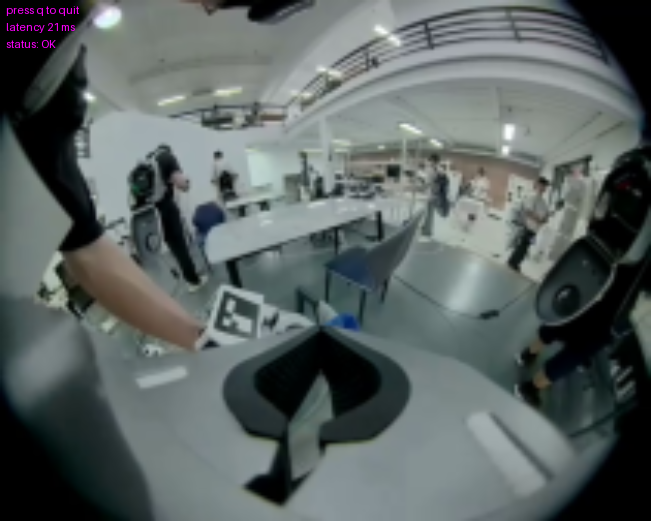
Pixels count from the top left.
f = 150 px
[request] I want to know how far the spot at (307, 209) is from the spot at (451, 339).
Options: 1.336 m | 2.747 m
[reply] 1.336 m
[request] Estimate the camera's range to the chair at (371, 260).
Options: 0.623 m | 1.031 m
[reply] 0.623 m
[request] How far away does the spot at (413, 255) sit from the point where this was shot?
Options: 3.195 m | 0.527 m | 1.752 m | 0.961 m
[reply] 1.752 m
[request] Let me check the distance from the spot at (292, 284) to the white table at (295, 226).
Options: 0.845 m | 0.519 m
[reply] 0.845 m
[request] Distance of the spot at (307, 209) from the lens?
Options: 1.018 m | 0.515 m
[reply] 1.018 m
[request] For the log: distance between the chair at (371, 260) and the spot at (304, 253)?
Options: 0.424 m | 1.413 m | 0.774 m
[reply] 1.413 m
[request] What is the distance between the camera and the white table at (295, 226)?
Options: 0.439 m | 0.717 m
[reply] 0.717 m
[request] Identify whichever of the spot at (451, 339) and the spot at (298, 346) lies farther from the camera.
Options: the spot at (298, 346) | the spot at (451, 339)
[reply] the spot at (451, 339)
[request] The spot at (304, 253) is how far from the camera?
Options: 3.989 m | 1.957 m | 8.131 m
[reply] 1.957 m
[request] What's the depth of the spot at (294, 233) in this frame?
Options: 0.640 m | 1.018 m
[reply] 0.640 m
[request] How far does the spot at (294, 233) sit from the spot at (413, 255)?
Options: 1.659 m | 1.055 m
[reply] 1.659 m
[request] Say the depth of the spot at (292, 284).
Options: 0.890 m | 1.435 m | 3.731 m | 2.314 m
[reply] 1.435 m
